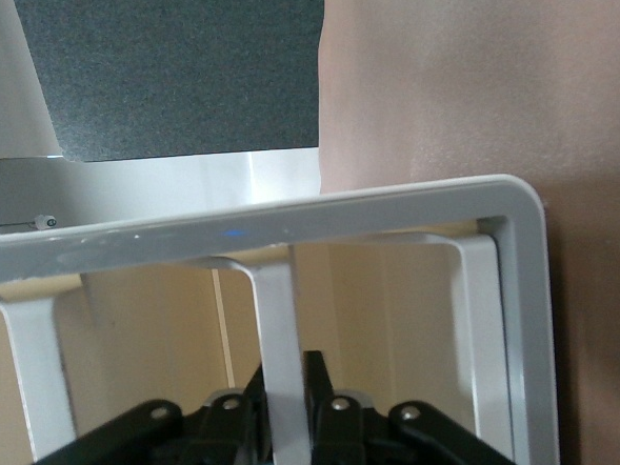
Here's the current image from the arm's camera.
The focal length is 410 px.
depth from camera for the point at (457,72)
a. 18.6 centimeters
b. 9.7 centimeters

a.

Give me the range from the camera to the point at (358,336).
a. 27.7 centimeters
b. 40.4 centimeters

a.

Estimate how far from the lens the point at (533,320) is.
a. 6.0 centimeters
b. 12.9 centimeters

b.

Any idea how far the point at (352,437) is from the point at (479,413)?
a. 3.2 centimeters
b. 11.3 centimeters
c. 1.7 centimeters
d. 6.0 centimeters

d.

Of the point at (352,437) and the point at (479,413), which one is farther from the camera?
a. the point at (352,437)
b. the point at (479,413)

b.

What depth does the camera see the point at (355,204) at?
a. 6.8 centimeters
b. 20.0 centimeters
c. 11.6 centimeters
d. 3.9 centimeters

c.

